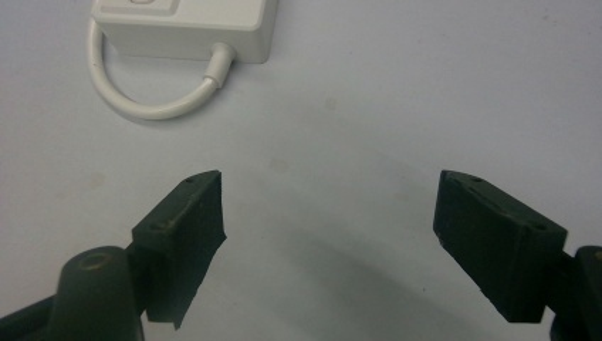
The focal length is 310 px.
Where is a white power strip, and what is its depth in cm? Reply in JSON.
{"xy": [217, 31], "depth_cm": 15.2}
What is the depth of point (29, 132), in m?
0.16
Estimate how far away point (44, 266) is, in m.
0.14
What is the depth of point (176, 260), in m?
0.07
